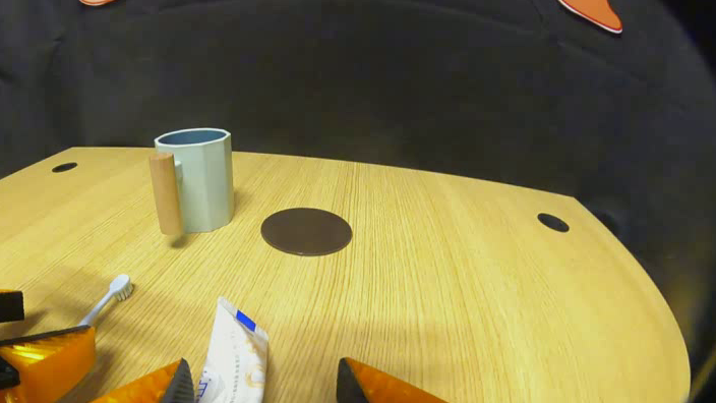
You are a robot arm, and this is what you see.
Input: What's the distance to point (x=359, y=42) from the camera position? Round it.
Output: It's 0.42 m away.
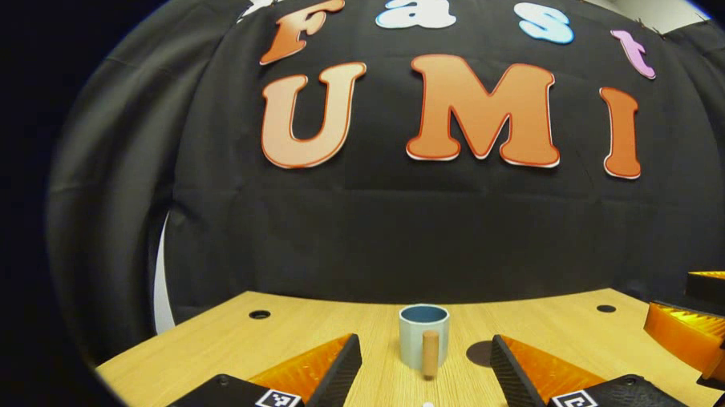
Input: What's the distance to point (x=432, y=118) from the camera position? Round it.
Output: It's 0.57 m away.
